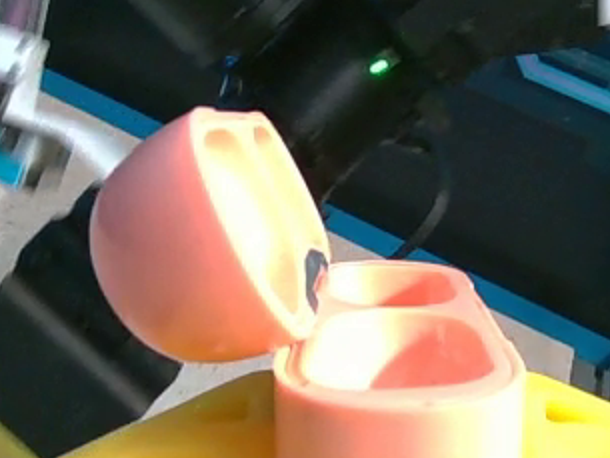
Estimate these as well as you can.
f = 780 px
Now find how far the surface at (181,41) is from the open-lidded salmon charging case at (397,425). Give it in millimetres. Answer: 230 mm
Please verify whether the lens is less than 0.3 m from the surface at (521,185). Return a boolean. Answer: false
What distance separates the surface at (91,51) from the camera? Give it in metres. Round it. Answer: 0.88 m
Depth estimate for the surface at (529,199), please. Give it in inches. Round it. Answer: 29 in
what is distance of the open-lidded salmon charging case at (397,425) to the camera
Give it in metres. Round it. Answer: 0.06 m
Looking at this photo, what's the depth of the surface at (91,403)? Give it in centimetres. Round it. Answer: 25 cm
